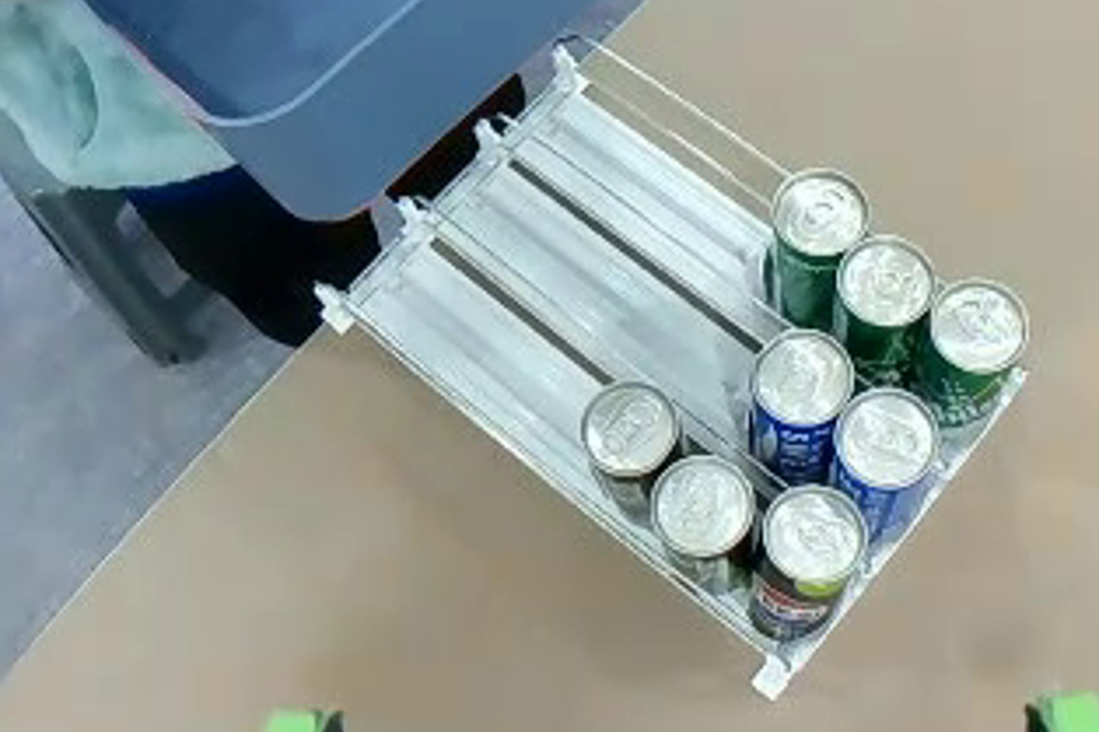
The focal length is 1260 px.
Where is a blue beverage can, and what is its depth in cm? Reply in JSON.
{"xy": [883, 439], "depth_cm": 61.0}
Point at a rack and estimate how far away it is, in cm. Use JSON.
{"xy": [589, 257], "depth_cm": 80.8}
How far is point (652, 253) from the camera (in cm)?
80.6
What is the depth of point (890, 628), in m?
0.715
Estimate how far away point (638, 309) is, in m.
0.792
